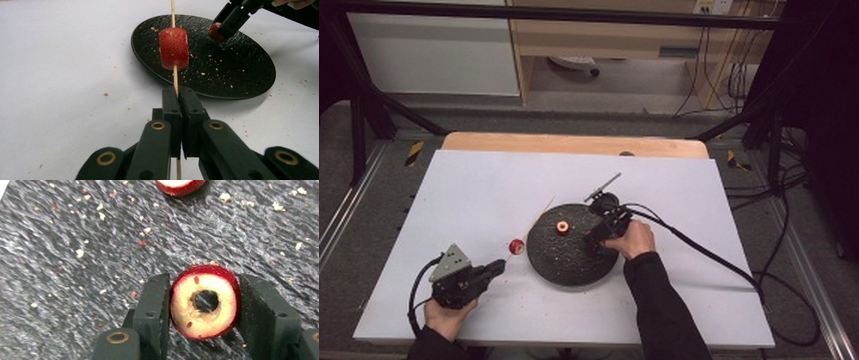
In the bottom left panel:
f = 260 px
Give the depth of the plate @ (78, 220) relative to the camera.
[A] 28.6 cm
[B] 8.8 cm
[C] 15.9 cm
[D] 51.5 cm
C
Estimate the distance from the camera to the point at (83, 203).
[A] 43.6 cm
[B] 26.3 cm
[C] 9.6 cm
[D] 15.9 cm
D
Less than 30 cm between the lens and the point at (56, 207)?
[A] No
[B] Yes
B
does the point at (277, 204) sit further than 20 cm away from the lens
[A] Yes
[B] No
B
